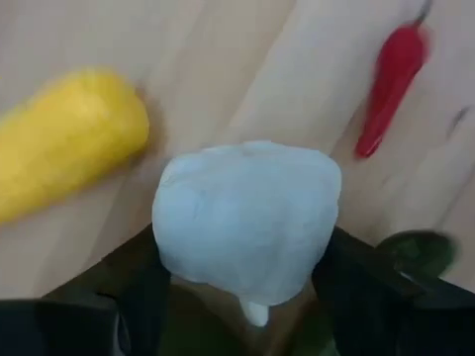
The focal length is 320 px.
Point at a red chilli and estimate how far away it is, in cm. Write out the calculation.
Location: (391, 89)
Opposite edges: (375, 68), (409, 87)
Apparent span = sqrt((409 - 375)^2 + (87 - 68)^2) = 39 px
True span: about 1.5 cm
Depth = focal length * true span / apparent span = 320 * 1.5 / 39 = 12.3 cm
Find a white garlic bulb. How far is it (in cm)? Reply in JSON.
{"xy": [245, 222], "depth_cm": 8.7}
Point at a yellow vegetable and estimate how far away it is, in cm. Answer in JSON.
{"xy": [20, 168], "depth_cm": 11.0}
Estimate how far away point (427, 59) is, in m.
0.13
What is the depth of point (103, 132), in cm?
10.6
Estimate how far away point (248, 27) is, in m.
0.13
